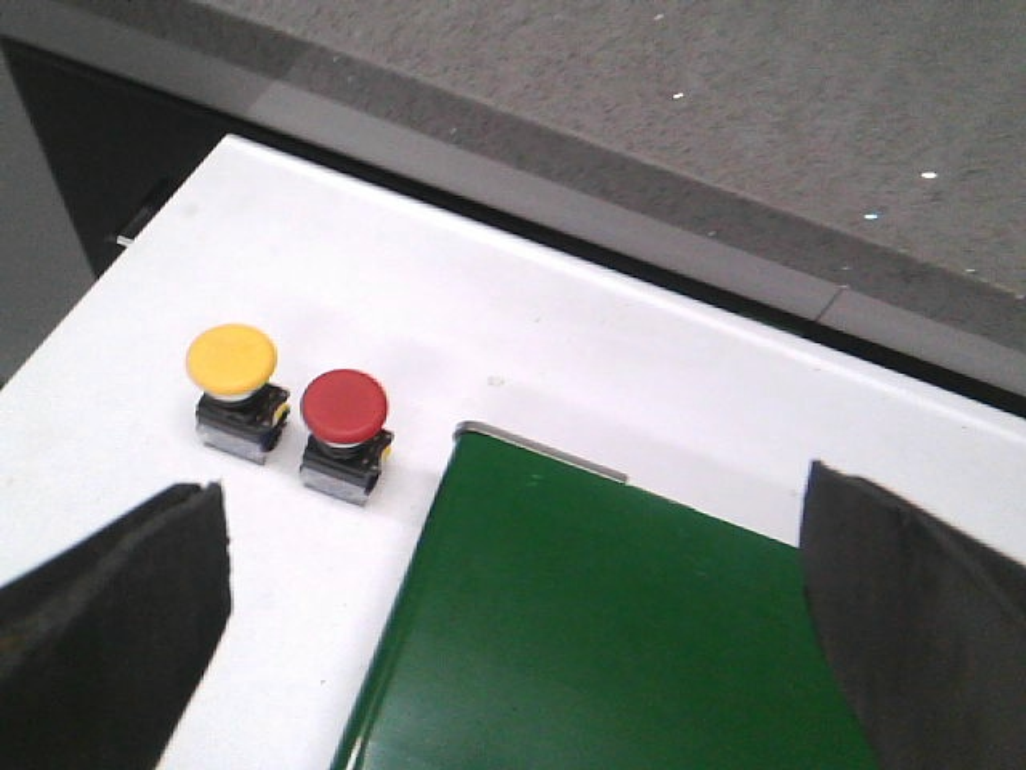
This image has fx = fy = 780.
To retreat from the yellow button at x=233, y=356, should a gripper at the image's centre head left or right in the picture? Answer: right
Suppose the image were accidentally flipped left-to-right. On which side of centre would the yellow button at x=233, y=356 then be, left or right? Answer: right
